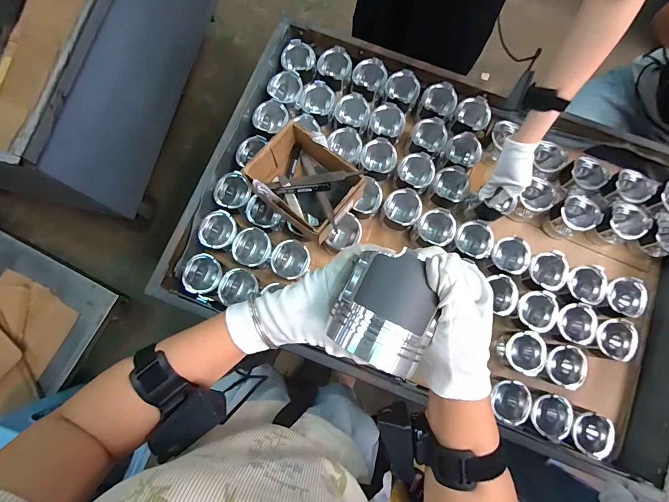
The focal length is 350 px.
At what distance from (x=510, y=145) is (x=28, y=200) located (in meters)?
1.729

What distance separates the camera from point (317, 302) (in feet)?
1.041

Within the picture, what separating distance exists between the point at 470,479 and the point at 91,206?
1.587 m

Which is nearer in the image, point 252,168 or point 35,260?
point 252,168

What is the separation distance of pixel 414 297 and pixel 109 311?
1220 millimetres

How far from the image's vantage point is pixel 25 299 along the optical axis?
3.720ft

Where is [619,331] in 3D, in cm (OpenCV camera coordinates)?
(62.7, 17.8, 76.7)

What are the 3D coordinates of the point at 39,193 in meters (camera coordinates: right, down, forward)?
(-1.195, -0.233, 1.390)

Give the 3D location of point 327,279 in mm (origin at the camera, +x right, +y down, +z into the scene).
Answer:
(-6, 27, 322)

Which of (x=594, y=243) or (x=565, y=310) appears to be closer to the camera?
(x=565, y=310)

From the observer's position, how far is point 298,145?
29.89 inches

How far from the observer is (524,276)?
2.535 feet

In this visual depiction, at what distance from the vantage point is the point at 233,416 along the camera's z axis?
1.430 feet

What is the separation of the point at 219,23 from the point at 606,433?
2.120m

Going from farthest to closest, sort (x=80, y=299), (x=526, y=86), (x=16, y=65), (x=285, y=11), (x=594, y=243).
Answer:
1. (x=285, y=11)
2. (x=16, y=65)
3. (x=80, y=299)
4. (x=594, y=243)
5. (x=526, y=86)

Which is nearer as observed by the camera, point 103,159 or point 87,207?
point 103,159

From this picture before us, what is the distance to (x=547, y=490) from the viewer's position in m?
0.838

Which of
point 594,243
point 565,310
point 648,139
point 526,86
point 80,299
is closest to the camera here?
point 526,86

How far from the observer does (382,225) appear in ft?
2.755

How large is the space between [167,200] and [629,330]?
1571 mm

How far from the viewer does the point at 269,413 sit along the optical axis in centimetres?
45.8

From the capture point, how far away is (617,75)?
3.430 feet

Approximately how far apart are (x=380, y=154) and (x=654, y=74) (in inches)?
28.71
